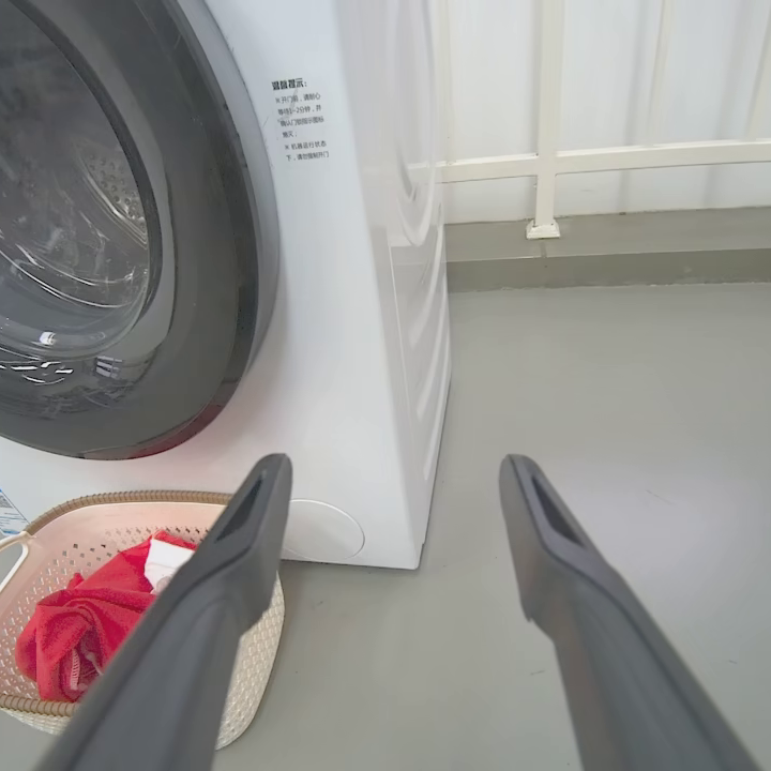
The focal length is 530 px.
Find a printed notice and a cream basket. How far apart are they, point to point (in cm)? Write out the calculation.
Printed notice: pixel (300, 114), depth: about 33.3 cm
Cream basket: pixel (91, 526), depth: about 62.1 cm
Offset in the image plane: about 43.1 cm
Depth offset = 62.1 - 33.3 = 28.8 cm
Total distance = sqrt(offset in the image plane^2 + depth offset^2) = sqrt(43.1^2 + 28.8^2) = 51.8 cm
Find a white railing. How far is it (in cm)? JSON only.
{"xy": [553, 162], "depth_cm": 116.1}
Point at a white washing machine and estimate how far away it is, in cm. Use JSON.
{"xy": [91, 194], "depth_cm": 42.6}
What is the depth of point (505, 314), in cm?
115.0
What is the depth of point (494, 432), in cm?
84.2
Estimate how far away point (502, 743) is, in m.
0.483
